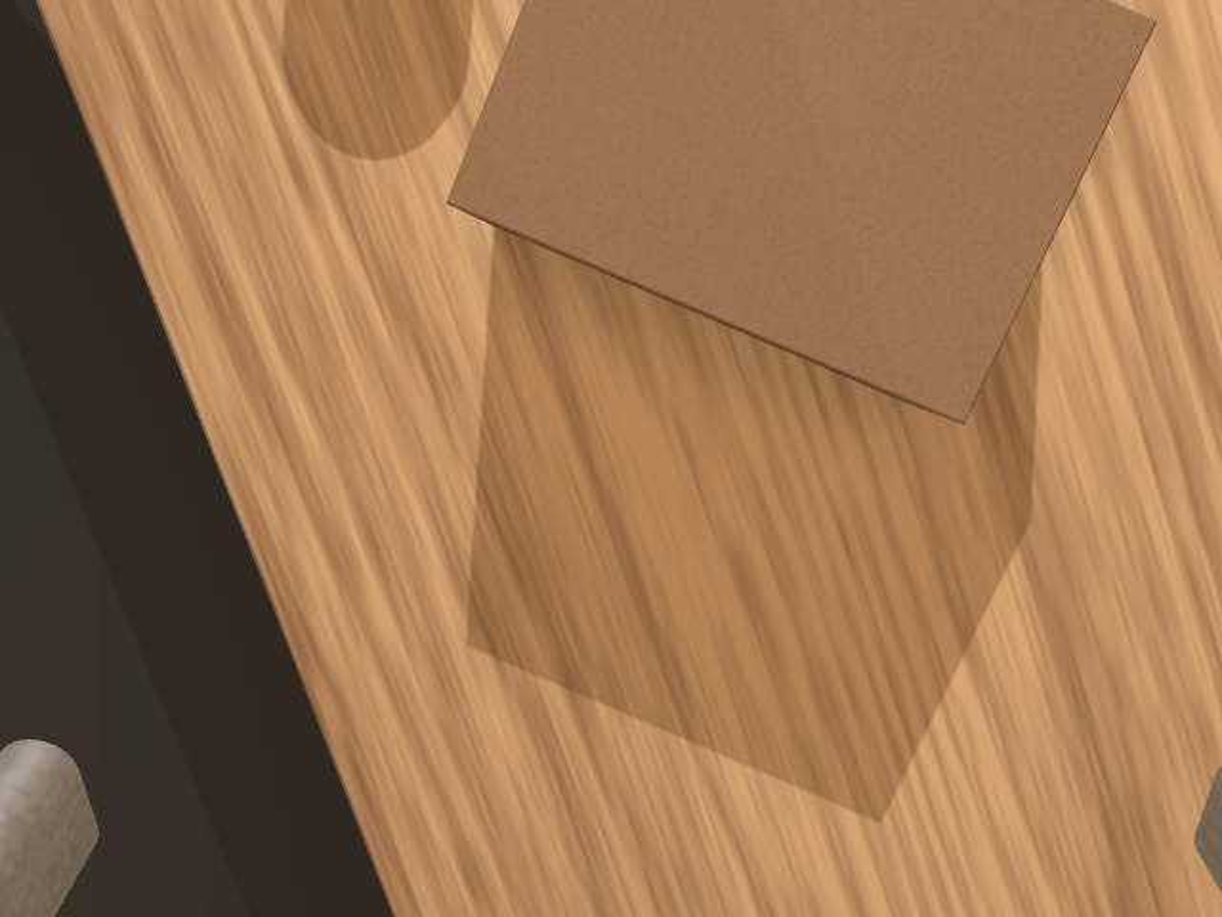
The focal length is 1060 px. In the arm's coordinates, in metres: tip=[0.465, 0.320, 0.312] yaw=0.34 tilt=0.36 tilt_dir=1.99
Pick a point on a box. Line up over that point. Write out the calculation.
Box: at (808, 163)
Spot straight below the gripper: (664, 432)
Gap right in the image ~ 0.044 m
Gap up in the image ~ 0.091 m
Image right, in the arm's axes = (cos(yaw), sin(yaw)) = (cos(0.34), sin(0.34)) = (0.943, 0.333)
Image up, in the arm's axes = (-sin(yaw), cos(yaw)) = (-0.333, 0.943)
Move = gap right * image right + gap up * image up = 0.044 * (0.943, 0.333) + 0.091 * (-0.333, 0.943) = (0.011, 0.100) m
Goal = tip + move = (0.465, 0.320) + (0.011, 0.100) = (0.476, 0.420) m
Distance to move = sqrt(0.011**2 + 0.100**2) = 0.101 m
Lined up before moving (within 0.02 m)? 0.101 >= 0.02, so no
